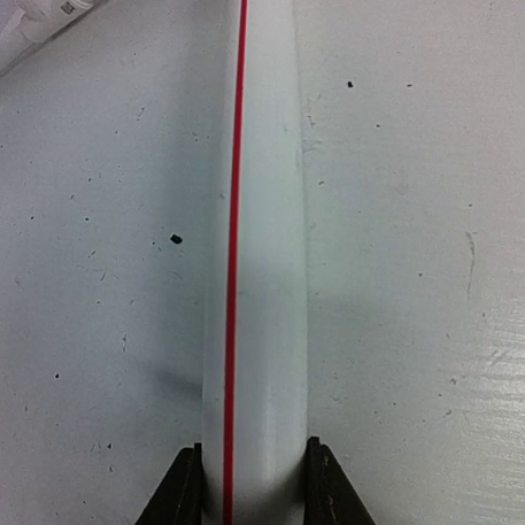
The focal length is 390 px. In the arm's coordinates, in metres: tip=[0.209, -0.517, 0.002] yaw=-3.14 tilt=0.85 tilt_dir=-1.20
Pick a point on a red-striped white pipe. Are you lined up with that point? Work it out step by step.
Red-striped white pipe: at (254, 390)
Spot straight below the gripper: (260, 460)
Offset right in the picture ≈ 0.004 m
Offset up in the picture ≈ 0.019 m
Picture right, in the arm's axes = (cos(yaw), sin(yaw)) = (cos(-3.14), sin(-3.14)) = (-1.000, -0.002)
Picture up, in the arm's axes = (-sin(yaw), cos(yaw)) = (0.002, -1.000)
Move = offset right × picture right + offset up × picture up = 0.004 × (-1.000, -0.002) + 0.019 × (0.002, -1.000) = (-0.004, -0.019) m
New position = tip + move = (0.209, -0.517) + (-0.004, -0.019) = (0.205, -0.536) m
Distance to move = √((-0.004)² + (-0.019)²) = 0.019 m
Lined up (within 0.02 m)? 0.019 < 0.02, so yes
